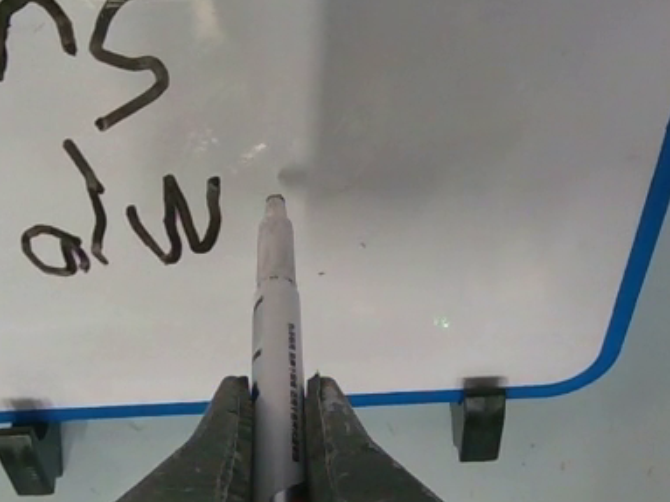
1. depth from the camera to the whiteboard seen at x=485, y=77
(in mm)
~171 mm
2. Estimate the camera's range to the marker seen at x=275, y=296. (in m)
~0.155 m
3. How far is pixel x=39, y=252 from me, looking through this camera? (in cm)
~19.9 cm
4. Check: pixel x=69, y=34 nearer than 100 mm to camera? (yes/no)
no
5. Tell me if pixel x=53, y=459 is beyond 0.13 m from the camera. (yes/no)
yes
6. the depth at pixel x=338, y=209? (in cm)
~19.3 cm
